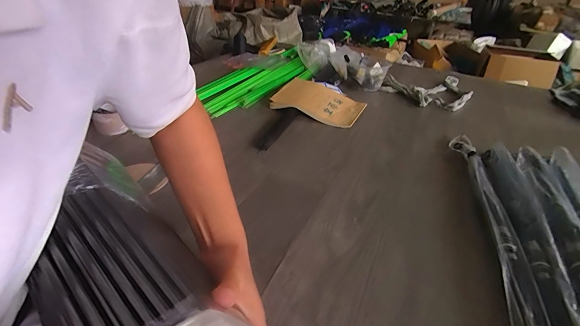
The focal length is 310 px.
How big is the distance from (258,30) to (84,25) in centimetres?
231.0

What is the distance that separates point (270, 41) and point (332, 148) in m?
0.846

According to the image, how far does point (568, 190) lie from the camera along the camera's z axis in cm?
57.7

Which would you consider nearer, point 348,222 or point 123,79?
point 123,79

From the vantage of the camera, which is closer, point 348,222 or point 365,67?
point 348,222

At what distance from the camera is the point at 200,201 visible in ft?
1.167

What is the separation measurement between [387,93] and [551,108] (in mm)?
552

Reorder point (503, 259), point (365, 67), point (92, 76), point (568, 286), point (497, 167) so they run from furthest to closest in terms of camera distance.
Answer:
point (365, 67) > point (497, 167) > point (503, 259) > point (568, 286) > point (92, 76)

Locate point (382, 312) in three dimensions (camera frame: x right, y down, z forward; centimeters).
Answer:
(12.3, 19.7, 40.4)

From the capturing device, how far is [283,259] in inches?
17.98

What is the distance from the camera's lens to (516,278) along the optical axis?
1.395 feet

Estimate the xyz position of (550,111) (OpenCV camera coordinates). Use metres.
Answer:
(0.872, -0.172, 1.021)

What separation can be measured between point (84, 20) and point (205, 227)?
22.7cm

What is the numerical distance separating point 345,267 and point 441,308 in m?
0.136

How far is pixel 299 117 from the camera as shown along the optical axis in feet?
2.848

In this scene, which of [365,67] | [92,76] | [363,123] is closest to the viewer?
[92,76]

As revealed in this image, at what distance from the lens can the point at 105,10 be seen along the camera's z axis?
0.200 m

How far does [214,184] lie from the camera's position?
0.363m

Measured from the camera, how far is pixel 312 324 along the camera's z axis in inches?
14.78

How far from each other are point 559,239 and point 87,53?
631mm

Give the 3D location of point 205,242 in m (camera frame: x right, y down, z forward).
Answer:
(-0.095, 0.089, 0.342)

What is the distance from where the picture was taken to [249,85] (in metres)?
1.017

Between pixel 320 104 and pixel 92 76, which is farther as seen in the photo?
pixel 320 104
